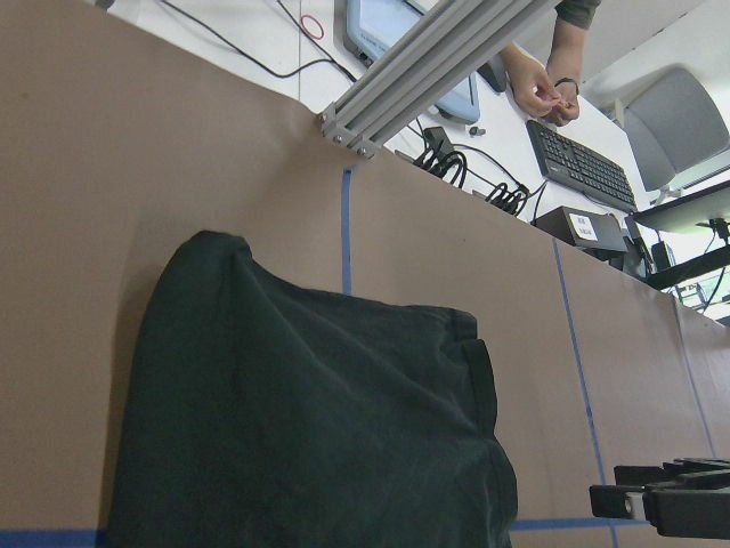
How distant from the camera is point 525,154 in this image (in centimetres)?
110.3

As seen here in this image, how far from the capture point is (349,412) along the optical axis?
1.405 feet

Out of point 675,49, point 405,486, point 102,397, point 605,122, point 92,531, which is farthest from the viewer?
point 675,49

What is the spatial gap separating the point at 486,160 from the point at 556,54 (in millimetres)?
559

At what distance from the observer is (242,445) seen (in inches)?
13.94

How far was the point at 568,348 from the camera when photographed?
71.7cm

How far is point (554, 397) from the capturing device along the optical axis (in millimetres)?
651

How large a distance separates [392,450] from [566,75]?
3.842 ft

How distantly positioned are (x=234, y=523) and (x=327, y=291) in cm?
20.2

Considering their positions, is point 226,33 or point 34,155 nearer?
point 34,155

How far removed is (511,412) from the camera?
58.5 cm

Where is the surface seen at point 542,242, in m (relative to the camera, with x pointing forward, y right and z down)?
(0.779, 0.259, -0.051)

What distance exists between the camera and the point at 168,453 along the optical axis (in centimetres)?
32.5

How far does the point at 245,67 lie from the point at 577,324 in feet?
1.867

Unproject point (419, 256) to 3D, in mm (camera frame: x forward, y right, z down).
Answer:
(577, 58, -23)

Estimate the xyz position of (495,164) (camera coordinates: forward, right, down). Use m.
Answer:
(1.002, 0.245, -0.211)

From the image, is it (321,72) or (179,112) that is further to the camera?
(321,72)

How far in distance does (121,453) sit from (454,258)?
0.413 m

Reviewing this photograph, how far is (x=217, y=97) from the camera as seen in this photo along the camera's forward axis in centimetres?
47.3

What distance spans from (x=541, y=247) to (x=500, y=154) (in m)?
0.323

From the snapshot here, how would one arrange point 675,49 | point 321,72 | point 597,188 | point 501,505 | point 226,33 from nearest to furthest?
point 501,505 < point 226,33 < point 321,72 < point 597,188 < point 675,49

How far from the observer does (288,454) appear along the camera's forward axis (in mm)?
368

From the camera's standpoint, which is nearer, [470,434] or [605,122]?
[470,434]
